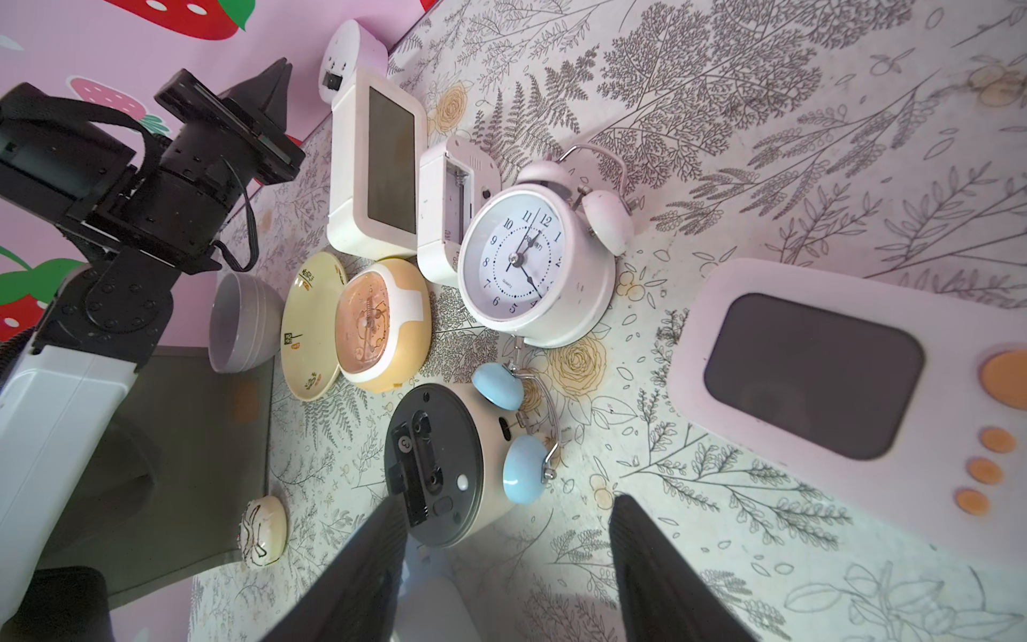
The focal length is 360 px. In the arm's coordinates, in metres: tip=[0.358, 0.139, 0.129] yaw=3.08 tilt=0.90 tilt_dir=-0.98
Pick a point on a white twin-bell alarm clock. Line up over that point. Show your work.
White twin-bell alarm clock: at (536, 270)
Where the gripper would land: (646, 461)
Gap right in the image ≈ -0.036 m
Gap up in the image ≈ 0.090 m
Image right, in the arm's axes = (cos(yaw), sin(yaw)) = (cos(3.08), sin(3.08)) = (-0.998, 0.062)
Image up, in the arm's axes = (-sin(yaw), cos(yaw)) = (-0.062, -0.998)
Move = gap right × image right + gap up × image up = -0.036 × (-0.998, 0.062) + 0.090 × (-0.062, -0.998) = (0.030, -0.092) m
New position = tip + move = (0.358, 0.139) + (0.030, -0.092) = (0.388, 0.047) m
Length of the move = √(0.030² + (-0.092)²) = 0.097 m
Lined up before moving (within 0.02 m)? 0.097 ≥ 0.02, so no
